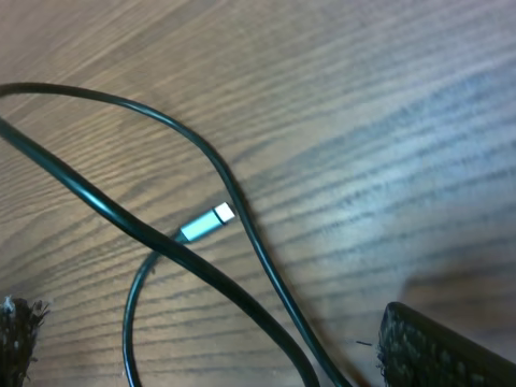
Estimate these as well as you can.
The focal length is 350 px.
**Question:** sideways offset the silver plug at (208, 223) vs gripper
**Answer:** left 3mm

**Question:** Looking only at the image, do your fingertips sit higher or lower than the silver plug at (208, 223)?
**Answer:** lower

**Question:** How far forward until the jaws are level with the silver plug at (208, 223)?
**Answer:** 76mm

